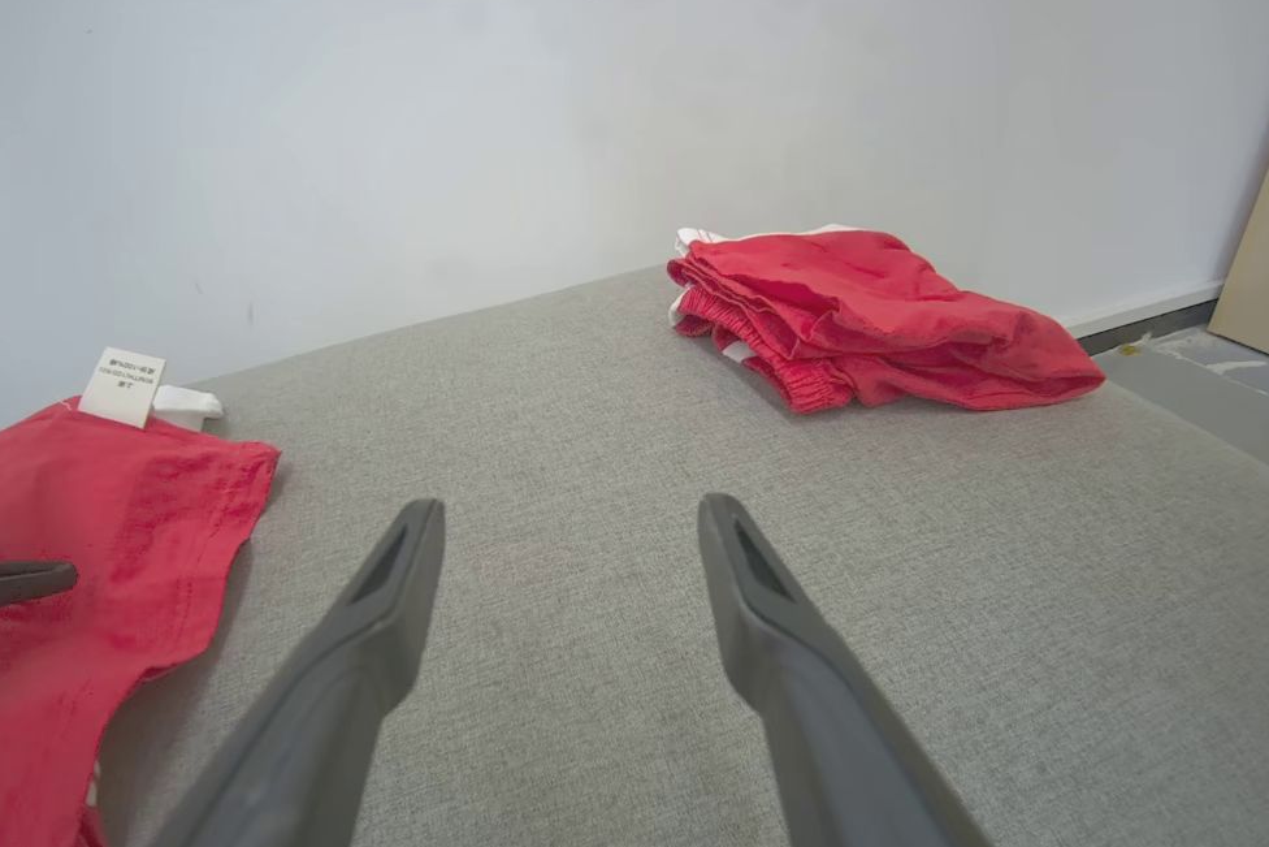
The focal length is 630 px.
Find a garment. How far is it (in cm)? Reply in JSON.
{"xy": [827, 309], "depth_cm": 27.0}
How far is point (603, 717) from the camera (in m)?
0.196
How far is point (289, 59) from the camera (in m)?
0.516
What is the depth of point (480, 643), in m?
0.220
